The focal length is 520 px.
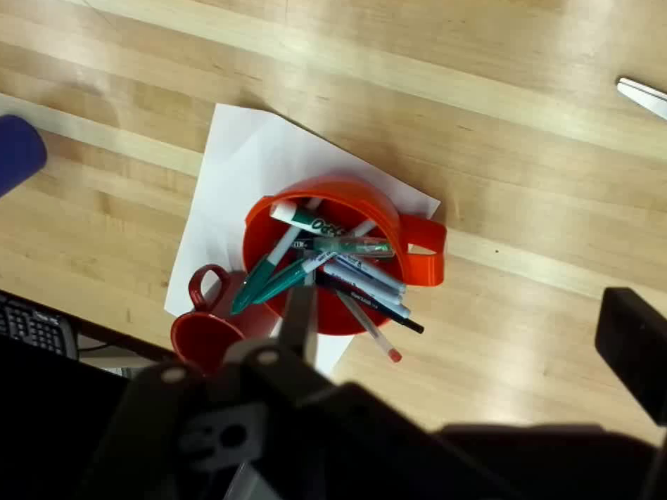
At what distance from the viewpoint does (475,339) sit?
50.4cm

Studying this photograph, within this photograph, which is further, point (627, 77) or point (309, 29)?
point (309, 29)

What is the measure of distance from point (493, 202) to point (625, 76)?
0.433 feet

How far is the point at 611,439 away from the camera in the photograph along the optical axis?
0.294 ft

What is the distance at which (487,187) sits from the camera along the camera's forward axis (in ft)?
1.373

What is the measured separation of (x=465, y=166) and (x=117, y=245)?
39.4 centimetres

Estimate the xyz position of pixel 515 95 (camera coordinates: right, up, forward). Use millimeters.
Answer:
(135, 115, 376)

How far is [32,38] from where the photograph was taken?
18.95 inches

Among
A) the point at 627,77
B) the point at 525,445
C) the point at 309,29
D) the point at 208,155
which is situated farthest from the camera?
the point at 208,155

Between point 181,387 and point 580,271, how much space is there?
1.339ft

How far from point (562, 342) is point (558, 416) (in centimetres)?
10.0

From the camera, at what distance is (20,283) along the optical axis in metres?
0.686

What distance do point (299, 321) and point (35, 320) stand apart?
118.7cm

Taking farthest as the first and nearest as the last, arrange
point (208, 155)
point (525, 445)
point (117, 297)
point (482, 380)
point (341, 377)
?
1. point (117, 297)
2. point (341, 377)
3. point (482, 380)
4. point (208, 155)
5. point (525, 445)

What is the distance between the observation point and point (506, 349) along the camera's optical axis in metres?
0.498

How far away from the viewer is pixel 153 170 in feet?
1.700

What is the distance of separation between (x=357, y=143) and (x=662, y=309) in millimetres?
297

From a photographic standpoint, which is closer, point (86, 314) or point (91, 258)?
point (91, 258)

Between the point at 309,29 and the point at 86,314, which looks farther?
the point at 86,314

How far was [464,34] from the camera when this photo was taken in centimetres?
36.6

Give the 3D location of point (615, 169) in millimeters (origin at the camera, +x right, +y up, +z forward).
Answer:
(215, 62, 380)

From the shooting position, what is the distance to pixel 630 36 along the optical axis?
334 millimetres

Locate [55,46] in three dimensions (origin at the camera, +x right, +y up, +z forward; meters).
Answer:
(-0.248, 0.183, 0.478)
